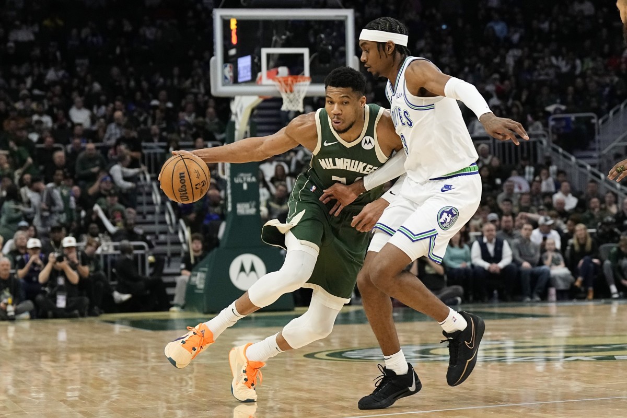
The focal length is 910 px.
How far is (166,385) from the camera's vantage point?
5727mm

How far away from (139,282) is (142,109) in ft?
19.8

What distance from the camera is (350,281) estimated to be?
207 inches

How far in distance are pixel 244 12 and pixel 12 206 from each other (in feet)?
16.4

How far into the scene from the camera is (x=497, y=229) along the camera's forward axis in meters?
15.5

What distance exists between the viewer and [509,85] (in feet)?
68.5

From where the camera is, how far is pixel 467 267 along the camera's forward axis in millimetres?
14086

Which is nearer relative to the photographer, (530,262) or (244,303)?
(244,303)

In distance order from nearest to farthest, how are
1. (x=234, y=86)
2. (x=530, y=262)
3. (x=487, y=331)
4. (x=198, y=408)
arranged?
(x=198, y=408), (x=487, y=331), (x=234, y=86), (x=530, y=262)

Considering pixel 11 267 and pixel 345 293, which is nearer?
pixel 345 293

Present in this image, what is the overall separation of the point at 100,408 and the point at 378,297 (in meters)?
1.58

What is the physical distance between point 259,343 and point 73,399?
1093mm

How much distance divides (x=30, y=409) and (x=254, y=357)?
122cm

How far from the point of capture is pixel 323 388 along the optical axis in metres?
5.45

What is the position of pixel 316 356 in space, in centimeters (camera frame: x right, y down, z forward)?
(3, 117, 730)

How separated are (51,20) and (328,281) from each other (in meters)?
17.4

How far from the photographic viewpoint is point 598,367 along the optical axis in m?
6.10

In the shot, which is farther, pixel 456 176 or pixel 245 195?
pixel 245 195

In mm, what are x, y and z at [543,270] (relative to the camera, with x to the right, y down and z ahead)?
(3611, 974, 14375)

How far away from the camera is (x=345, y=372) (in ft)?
20.3

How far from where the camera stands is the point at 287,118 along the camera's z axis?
1847 cm

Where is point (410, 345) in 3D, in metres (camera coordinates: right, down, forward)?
(0.84, 1.18, 7.90)

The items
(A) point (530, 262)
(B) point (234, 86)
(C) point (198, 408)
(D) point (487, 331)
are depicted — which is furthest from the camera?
(A) point (530, 262)
